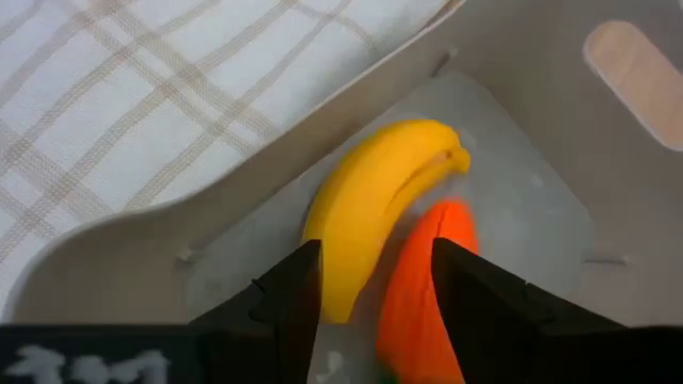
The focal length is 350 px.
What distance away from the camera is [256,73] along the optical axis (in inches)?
5.81

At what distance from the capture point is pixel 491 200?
0.18 meters

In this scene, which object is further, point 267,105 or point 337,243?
point 267,105

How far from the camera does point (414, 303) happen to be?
4.54 inches

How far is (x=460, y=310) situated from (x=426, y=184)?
7.0 centimetres

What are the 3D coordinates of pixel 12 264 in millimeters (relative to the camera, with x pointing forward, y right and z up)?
(115, -112, -24)

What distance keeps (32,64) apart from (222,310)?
136 mm

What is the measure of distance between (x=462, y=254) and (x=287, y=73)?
10.5 centimetres

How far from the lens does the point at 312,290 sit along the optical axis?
0.278 feet

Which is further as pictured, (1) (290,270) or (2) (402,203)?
(2) (402,203)

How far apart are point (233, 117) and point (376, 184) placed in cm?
6.4

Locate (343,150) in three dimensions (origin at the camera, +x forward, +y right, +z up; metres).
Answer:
(0.161, 0.000, 0.020)

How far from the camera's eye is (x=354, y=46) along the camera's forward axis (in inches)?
5.99

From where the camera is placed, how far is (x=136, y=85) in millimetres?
133

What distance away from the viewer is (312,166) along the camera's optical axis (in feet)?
0.51

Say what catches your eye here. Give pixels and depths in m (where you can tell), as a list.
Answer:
- yellow banana [372,203]: 0.125 m
- orange carrot [428,288]

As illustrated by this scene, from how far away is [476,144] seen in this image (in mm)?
182
